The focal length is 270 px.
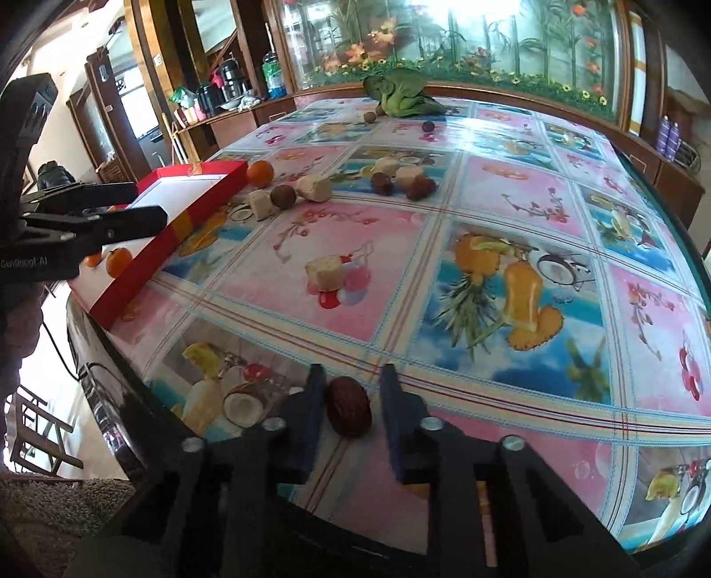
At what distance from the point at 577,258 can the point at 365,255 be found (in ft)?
0.55

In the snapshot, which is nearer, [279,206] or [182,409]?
[182,409]

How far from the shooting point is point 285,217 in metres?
0.24

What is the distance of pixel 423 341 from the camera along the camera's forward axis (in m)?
0.14

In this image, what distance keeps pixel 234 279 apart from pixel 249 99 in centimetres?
158.7

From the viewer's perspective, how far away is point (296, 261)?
19.5cm

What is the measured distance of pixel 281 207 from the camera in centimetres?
24.4

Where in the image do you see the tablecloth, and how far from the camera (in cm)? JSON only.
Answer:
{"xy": [511, 214], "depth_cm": 19.9}

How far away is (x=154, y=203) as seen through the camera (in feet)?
1.08

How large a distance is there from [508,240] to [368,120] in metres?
0.37

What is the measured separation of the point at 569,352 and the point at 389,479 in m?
0.12

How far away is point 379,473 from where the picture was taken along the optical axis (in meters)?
0.10

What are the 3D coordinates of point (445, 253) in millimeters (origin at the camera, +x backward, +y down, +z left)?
(-178, -32, -64)

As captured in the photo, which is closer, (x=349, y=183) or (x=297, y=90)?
(x=349, y=183)

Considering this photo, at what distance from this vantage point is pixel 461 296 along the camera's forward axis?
15.3 cm

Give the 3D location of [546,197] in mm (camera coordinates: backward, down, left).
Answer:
(-212, -105, -197)

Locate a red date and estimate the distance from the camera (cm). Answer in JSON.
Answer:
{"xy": [349, 406], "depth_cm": 10.7}

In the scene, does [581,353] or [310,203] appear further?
[310,203]

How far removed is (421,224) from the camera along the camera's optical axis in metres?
0.20
